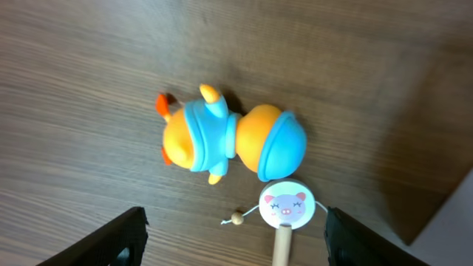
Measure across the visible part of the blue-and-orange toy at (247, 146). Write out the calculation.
True size ≈ 10.4 cm
Edges: (165, 120), (300, 163)
Apparent size = sqrt((300 - 165)^2 + (163 - 120)^2) = 142 px
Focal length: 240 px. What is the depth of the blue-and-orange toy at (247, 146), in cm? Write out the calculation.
Depth = focal length * true size / apparent size = 240 * 10.4 / 142 = 17.6 cm
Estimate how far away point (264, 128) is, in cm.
16.3
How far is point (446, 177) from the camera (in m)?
0.204
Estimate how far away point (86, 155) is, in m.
0.232
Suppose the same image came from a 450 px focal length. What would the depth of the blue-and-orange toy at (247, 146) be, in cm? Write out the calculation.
Depth = focal length * true size / apparent size = 450 * 10.4 / 142 = 33.0 cm
